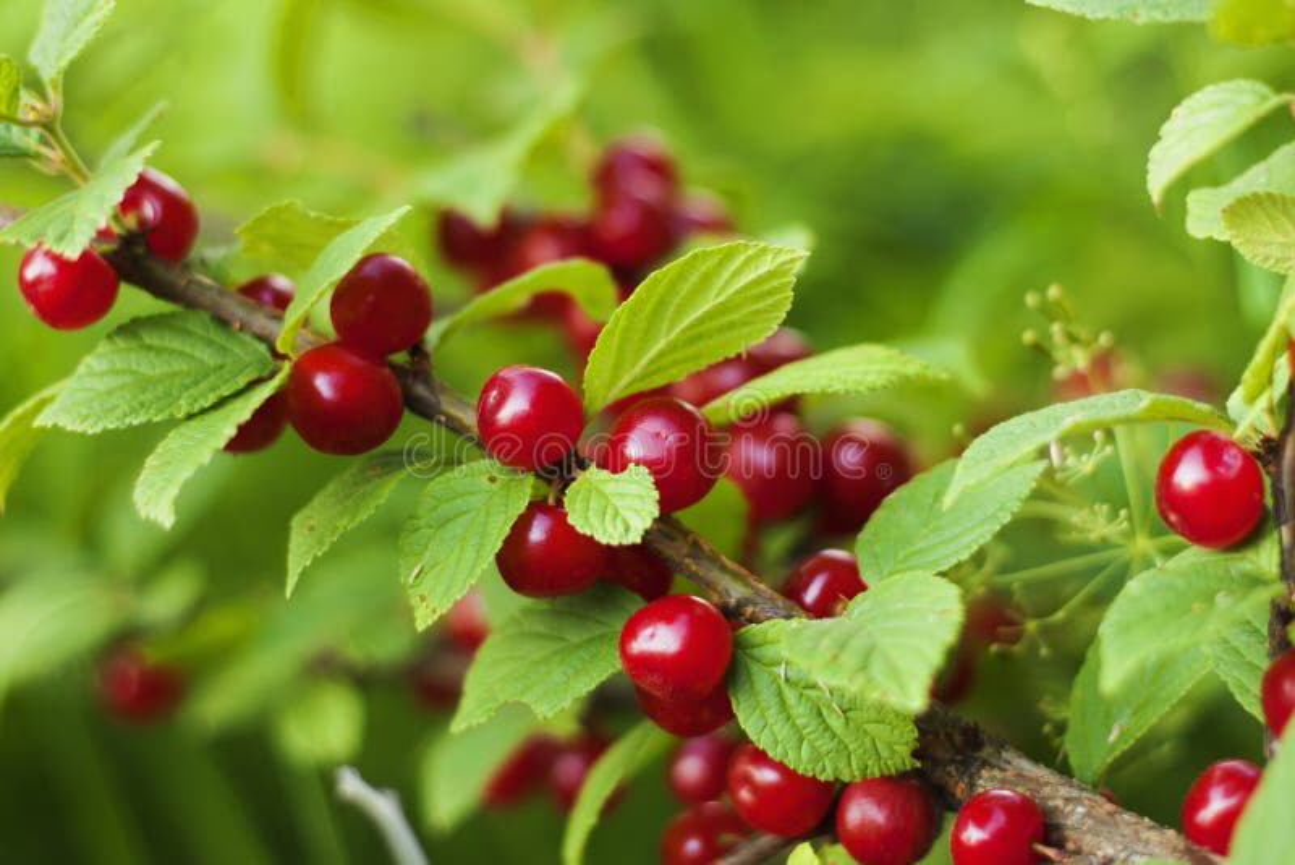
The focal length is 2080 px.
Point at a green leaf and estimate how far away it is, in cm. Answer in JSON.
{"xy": [1069, 423], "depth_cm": 20.2}
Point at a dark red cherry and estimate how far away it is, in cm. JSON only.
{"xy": [1210, 490], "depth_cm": 21.2}
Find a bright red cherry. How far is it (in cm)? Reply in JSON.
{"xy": [664, 449], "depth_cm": 24.0}
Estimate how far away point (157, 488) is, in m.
0.231
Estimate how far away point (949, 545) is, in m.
0.242
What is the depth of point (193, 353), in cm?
25.2
